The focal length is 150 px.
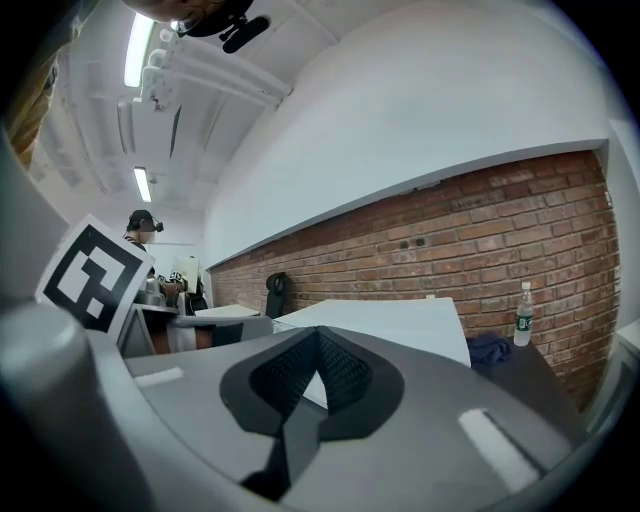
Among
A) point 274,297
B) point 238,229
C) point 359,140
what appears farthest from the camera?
point 238,229

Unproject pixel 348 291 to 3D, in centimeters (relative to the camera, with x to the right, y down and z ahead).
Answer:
(16.2, 21.4, 81.4)

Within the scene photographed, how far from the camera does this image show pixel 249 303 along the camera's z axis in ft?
5.687

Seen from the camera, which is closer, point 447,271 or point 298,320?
point 298,320

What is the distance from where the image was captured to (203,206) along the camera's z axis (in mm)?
3441

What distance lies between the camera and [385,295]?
0.675 meters

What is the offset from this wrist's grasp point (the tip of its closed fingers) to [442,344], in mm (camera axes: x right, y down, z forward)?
(185, 80, 55)

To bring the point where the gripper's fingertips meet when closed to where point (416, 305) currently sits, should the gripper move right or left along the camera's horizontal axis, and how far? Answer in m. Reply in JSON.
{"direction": "right", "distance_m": 0.270}

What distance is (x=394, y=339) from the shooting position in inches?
8.49

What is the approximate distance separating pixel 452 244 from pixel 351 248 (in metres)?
0.478

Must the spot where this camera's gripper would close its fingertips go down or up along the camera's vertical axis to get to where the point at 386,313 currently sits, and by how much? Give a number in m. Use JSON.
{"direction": "down", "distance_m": 0.100}

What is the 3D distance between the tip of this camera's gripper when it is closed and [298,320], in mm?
315

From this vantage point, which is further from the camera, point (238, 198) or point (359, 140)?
point (238, 198)

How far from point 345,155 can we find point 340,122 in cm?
23.8

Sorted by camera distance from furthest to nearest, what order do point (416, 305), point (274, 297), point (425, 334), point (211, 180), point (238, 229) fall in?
point (211, 180) → point (238, 229) → point (274, 297) → point (416, 305) → point (425, 334)

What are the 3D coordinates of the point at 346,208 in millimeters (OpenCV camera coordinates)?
(135, -223, 729)

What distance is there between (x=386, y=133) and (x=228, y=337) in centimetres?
80.7

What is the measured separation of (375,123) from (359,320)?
808 mm

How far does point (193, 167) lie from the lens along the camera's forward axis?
2056 mm

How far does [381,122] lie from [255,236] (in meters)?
1.221

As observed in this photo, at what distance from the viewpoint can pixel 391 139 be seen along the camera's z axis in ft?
1.672

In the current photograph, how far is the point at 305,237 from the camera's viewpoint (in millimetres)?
1042

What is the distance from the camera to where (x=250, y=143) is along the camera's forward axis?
1.513m

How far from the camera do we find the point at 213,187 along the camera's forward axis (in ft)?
9.089

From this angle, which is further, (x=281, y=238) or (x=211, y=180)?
(x=211, y=180)

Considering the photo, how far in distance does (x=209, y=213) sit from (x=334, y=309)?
154.58 inches

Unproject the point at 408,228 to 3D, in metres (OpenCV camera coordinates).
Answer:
(0.395, -0.109, 0.607)
